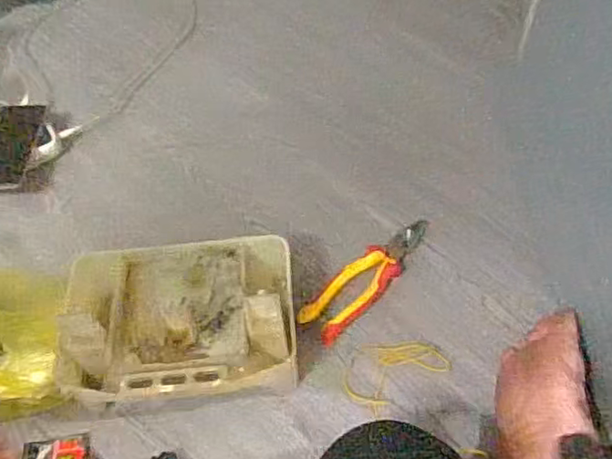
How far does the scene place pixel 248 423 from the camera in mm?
643

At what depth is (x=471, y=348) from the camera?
26.30 inches

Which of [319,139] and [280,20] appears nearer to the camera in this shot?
[319,139]

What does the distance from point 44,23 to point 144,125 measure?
32.8 cm

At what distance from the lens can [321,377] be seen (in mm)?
670

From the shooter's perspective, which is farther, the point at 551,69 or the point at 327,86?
the point at 327,86

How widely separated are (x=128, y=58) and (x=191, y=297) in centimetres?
55.2

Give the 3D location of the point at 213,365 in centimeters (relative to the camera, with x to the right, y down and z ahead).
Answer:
(-9.0, 13.3, 59.2)

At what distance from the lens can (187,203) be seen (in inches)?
32.82

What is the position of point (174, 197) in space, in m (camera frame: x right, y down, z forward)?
(-0.184, -0.045, 0.842)

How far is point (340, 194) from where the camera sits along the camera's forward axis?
2.692 ft

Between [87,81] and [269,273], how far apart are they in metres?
0.53

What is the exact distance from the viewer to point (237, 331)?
62.1 cm

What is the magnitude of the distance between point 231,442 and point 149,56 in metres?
0.69

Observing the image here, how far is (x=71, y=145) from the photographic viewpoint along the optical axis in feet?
2.88

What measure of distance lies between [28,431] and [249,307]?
271 millimetres

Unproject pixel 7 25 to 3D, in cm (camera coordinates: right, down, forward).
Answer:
(-51.7, -35.4, 104.3)

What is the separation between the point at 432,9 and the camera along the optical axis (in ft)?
3.58

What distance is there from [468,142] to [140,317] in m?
0.51

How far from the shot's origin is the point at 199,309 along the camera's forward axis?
2.114 ft

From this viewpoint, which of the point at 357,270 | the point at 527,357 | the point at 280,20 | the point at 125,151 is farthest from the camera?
the point at 280,20

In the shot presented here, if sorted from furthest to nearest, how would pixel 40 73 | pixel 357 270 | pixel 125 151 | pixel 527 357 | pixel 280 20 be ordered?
pixel 280 20, pixel 40 73, pixel 125 151, pixel 357 270, pixel 527 357

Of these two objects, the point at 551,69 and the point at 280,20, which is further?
the point at 280,20
